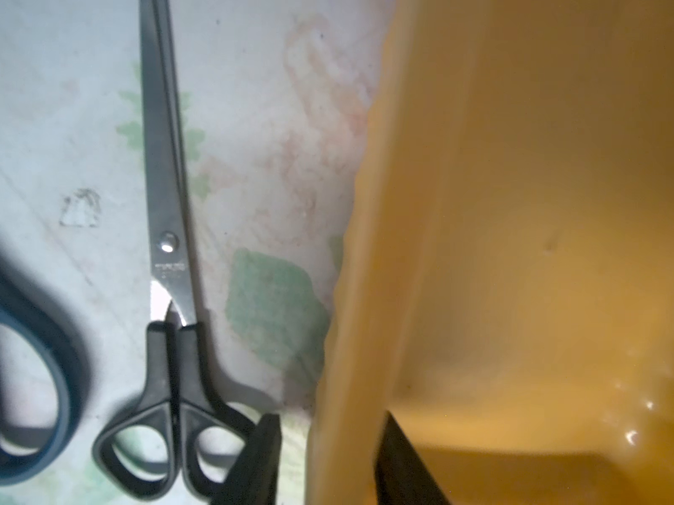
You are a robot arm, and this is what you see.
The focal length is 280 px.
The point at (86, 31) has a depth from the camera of 70 mm.
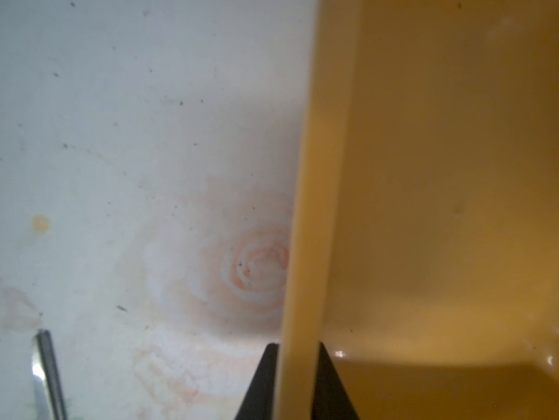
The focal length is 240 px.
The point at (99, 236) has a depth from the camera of 97 mm.
